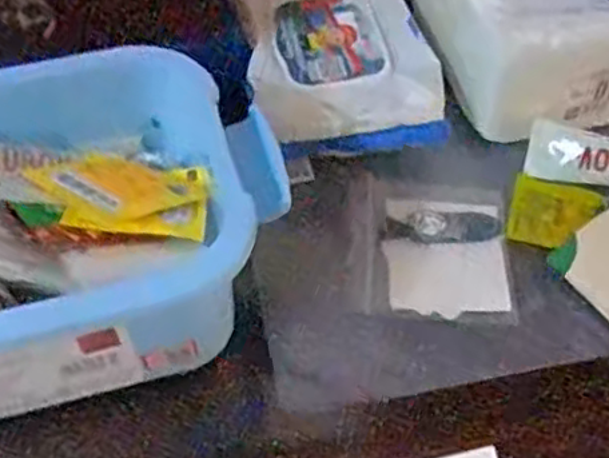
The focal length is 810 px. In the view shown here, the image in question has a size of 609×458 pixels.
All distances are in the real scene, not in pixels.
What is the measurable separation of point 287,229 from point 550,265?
0.142 m

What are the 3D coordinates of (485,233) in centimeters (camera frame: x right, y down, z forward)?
(10.0, 0.2, 45.0)

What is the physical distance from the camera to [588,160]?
469 mm

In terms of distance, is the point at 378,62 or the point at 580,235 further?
the point at 378,62

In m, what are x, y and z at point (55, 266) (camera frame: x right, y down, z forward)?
(-0.106, 0.016, 0.345)

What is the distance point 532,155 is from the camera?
1.575ft

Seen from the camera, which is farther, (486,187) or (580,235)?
(486,187)

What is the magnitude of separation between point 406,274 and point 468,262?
3.5 cm

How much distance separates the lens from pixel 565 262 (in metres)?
0.430

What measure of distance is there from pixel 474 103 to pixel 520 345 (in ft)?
0.498

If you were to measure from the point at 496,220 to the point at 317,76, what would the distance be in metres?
0.135

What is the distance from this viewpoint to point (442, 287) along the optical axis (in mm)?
426

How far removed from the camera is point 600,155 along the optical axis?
46.6 cm

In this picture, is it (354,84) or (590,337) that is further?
(354,84)

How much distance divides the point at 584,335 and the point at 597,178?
0.104 metres

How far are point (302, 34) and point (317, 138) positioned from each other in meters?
0.093

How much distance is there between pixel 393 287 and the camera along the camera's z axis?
1.396ft

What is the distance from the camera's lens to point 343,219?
1.460 feet

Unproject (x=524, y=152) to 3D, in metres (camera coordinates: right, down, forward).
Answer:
(0.132, -0.046, 0.486)

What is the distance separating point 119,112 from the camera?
1.360ft

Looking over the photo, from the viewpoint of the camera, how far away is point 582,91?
0.470 m
